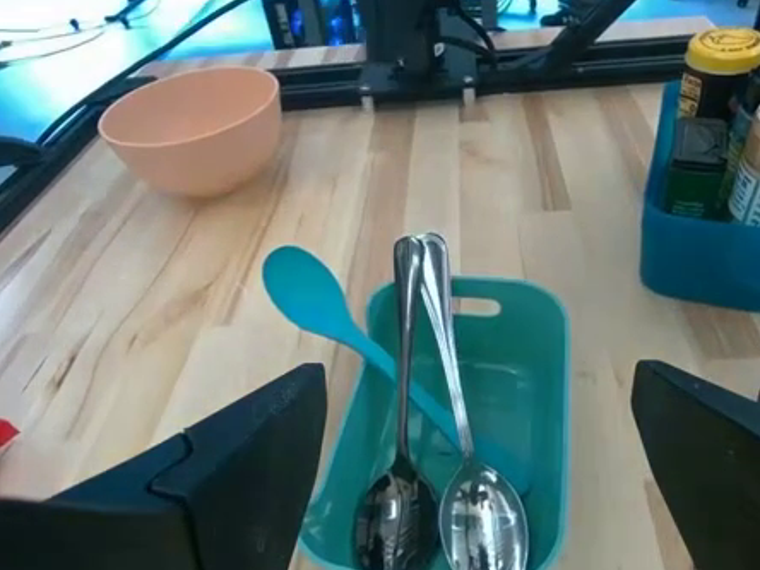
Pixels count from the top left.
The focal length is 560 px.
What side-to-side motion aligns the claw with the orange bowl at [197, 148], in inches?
7.7 to the left

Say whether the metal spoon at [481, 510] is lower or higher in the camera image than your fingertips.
lower

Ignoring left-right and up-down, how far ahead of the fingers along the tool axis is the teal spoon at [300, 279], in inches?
7.4

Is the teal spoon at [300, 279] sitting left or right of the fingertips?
left

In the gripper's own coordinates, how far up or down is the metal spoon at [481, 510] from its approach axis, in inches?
4.4 down

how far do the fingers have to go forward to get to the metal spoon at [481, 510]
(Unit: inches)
3.6

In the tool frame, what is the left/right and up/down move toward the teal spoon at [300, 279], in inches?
3.4 to the left, 1.6 down

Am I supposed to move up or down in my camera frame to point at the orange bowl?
up

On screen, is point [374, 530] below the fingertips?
yes

